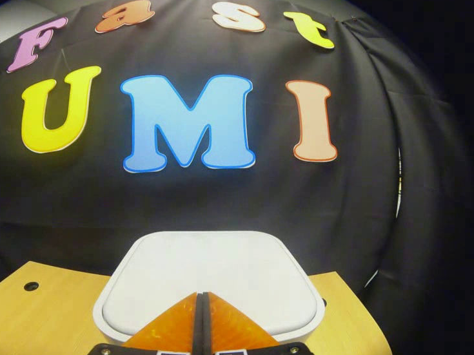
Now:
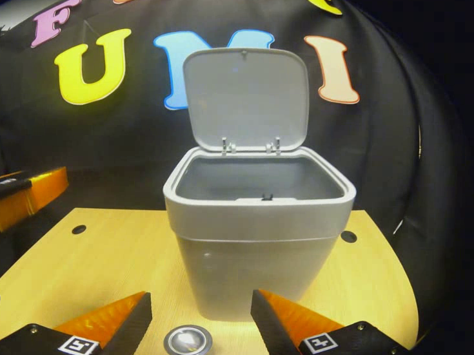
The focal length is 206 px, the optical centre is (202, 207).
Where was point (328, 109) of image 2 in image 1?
[302, 169]
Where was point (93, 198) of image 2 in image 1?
[49, 255]
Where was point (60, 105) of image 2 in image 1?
[19, 150]
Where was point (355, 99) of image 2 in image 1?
[332, 156]
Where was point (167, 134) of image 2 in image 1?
[125, 198]
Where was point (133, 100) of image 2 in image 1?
[91, 155]
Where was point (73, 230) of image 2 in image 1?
[25, 286]
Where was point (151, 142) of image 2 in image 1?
[107, 206]
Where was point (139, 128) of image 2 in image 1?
[95, 189]
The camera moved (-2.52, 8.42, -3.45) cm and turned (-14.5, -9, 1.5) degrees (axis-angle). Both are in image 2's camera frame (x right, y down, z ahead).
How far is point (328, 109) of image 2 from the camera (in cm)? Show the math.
In image 1: (302, 169)
Lens distortion: too large to triangulate
Depth by eye ≈ 45.9 cm
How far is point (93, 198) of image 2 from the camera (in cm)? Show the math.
In image 1: (49, 255)
Lens distortion: too large to triangulate
Depth by eye ≈ 67.7 cm
